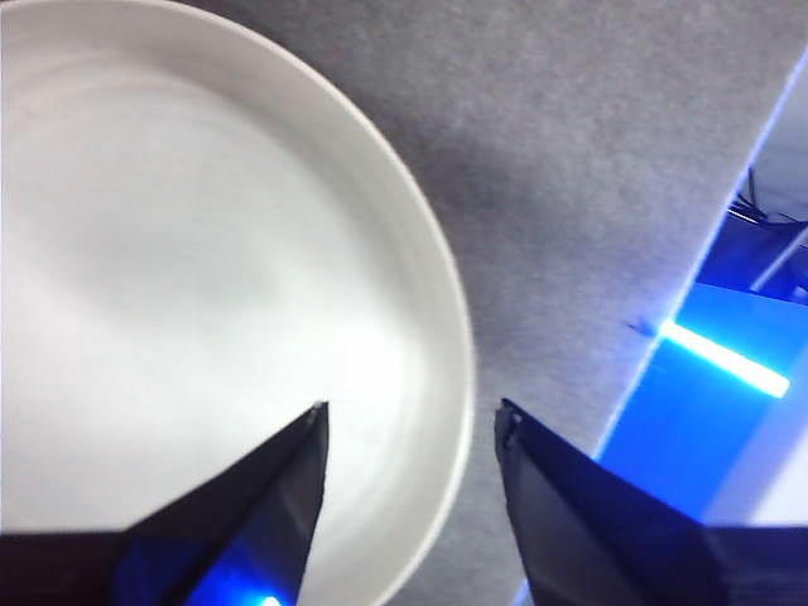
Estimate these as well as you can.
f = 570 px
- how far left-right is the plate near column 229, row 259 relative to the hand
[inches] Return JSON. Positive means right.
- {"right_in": -2.3}
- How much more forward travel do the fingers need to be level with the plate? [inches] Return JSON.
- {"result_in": 2.5}
